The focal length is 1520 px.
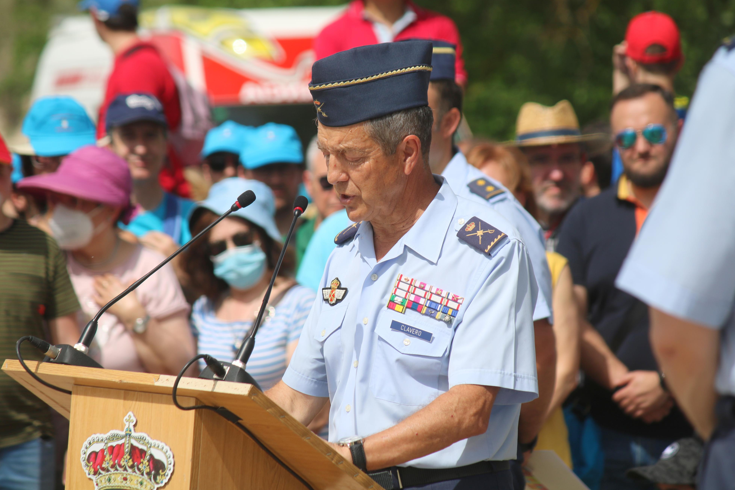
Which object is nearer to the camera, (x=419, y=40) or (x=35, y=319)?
(x=419, y=40)

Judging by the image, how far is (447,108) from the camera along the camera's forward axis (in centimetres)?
646

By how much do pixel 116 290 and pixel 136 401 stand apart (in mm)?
3727

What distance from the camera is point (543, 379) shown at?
5.71m

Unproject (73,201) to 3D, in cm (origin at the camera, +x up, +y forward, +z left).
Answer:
(23, 797, 155)

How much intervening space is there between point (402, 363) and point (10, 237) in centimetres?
347

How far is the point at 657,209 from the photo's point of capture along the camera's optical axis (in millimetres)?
2917

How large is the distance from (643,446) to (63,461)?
299 cm

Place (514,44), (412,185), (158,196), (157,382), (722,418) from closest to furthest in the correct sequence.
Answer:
(722,418), (157,382), (412,185), (158,196), (514,44)

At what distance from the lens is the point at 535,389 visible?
4193mm

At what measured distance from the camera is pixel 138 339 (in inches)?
296

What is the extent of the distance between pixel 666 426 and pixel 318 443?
4579 millimetres

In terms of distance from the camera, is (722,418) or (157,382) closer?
(722,418)

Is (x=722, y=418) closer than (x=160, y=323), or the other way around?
(x=722, y=418)

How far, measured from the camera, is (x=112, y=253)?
8.04m

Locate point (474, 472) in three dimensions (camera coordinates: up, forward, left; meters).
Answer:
(-0.65, 4.35, -0.31)

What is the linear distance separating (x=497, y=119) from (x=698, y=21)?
3.97 m

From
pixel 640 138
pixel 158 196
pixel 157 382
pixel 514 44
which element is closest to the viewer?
pixel 157 382

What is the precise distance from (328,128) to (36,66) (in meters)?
34.6

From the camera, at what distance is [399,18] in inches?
415

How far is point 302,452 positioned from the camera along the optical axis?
3.83 m

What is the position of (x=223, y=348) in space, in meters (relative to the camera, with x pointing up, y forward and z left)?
(-0.52, 7.69, 0.73)

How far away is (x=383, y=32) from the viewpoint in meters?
10.5
